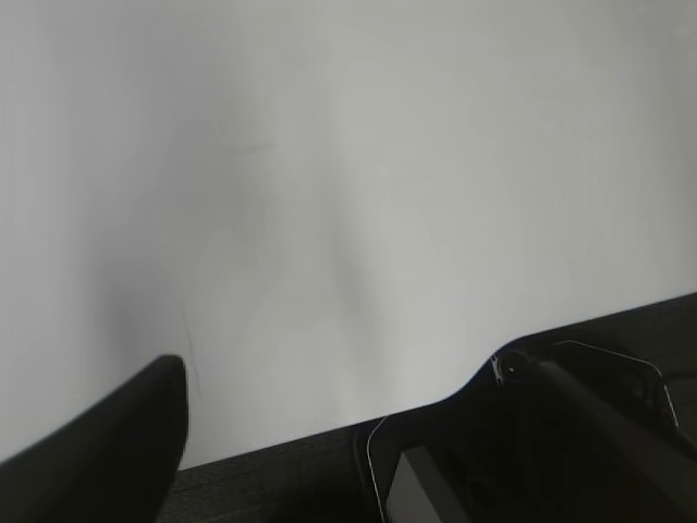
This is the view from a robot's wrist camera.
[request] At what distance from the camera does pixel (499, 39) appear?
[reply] 34.6 cm.
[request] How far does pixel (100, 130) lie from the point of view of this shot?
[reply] 33.4 cm.
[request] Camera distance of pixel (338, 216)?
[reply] 32.6 cm.
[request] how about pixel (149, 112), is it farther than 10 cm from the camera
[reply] Yes.
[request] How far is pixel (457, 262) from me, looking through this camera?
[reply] 32.1 cm.
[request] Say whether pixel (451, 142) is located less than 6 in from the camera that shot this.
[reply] No.
